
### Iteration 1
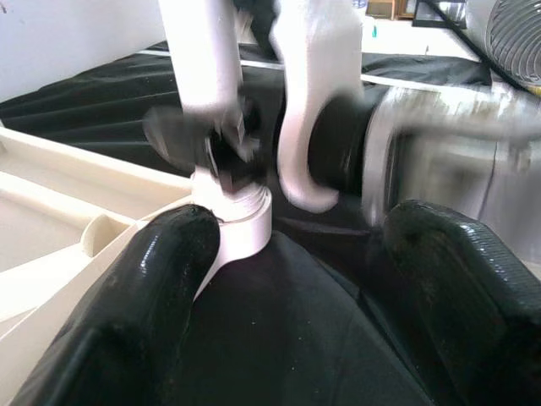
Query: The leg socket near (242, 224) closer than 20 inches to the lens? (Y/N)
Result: Y

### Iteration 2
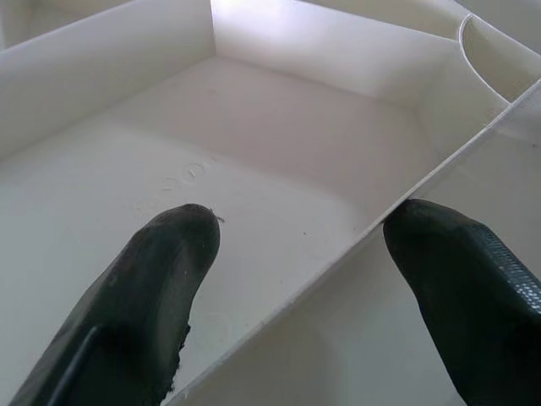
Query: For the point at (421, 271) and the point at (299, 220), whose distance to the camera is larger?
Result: point at (299, 220)
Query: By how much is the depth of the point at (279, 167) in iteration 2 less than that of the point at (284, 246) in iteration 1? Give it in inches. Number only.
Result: 5.0
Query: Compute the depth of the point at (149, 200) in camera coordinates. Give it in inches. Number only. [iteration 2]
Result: 5.8
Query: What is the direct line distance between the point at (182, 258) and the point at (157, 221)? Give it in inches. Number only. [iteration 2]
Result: 0.5
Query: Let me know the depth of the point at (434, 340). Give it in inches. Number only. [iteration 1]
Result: 3.0
